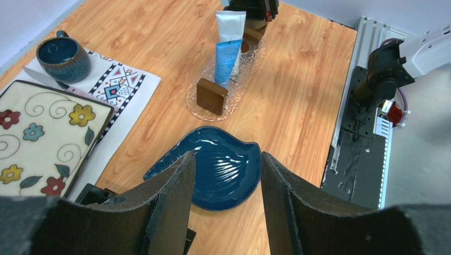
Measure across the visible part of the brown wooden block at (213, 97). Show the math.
True size ≈ 5.8 cm
Edges: (196, 90), (223, 102)
Apparent size = √((223 - 196)² + (102 - 90)²) = 30 px
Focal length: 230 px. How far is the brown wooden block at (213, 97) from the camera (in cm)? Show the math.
Depth = focal length · true size / apparent size = 230 · 5.8 / 30 = 44.5 cm
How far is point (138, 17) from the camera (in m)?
0.592
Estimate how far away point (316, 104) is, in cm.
54.1
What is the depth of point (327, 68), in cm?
59.3
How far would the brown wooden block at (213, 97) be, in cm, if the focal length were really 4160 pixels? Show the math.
Depth = focal length · true size / apparent size = 4160 · 5.8 / 30 = 804.3 cm
